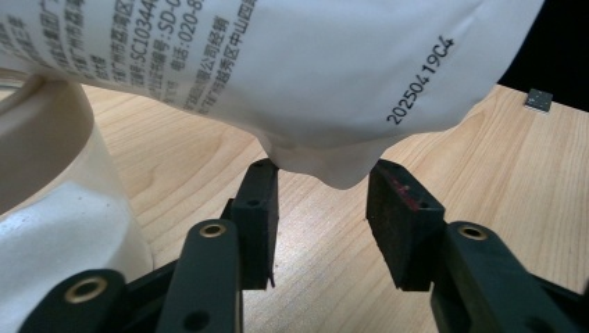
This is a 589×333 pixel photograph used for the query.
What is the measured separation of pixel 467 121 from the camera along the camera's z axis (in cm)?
26.0

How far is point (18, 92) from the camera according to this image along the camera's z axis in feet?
0.218

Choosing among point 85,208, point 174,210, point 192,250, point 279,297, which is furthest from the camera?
point 174,210

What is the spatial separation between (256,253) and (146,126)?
18.3 centimetres

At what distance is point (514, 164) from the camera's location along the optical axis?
218 mm

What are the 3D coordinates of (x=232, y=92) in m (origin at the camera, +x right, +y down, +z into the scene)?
(-0.014, -0.017, 0.069)

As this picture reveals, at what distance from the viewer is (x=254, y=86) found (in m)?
0.068

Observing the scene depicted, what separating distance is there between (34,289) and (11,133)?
0.138ft

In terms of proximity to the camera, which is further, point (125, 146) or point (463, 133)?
point (463, 133)

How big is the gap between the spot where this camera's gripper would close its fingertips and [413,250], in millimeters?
46

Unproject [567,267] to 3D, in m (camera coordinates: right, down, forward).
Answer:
(0.141, 0.052, 0.155)

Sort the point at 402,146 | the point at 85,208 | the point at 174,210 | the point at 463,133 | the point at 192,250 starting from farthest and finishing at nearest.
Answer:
the point at 463,133 → the point at 402,146 → the point at 174,210 → the point at 85,208 → the point at 192,250

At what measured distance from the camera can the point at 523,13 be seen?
65 millimetres

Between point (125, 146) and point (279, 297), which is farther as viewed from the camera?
point (125, 146)

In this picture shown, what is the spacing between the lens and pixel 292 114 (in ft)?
0.217

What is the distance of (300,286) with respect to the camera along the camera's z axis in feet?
0.445

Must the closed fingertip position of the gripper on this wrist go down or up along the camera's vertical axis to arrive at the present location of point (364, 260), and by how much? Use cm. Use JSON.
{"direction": "down", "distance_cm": 3.9}

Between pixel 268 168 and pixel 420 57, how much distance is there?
0.050 metres

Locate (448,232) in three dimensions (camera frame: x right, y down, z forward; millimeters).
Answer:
(35, 15, 69)

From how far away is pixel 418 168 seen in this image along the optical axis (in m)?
0.206

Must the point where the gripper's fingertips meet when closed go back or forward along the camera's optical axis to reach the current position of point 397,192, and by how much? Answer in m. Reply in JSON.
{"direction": "back", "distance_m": 0.034}

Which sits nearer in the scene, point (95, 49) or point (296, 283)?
point (95, 49)

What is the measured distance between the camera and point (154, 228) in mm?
153

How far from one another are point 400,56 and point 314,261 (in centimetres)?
11.1

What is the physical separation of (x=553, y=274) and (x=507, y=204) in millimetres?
46

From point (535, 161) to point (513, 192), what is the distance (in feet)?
0.168

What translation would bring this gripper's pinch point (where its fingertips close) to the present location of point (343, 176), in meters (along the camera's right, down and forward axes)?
(0.004, -0.005, -0.029)
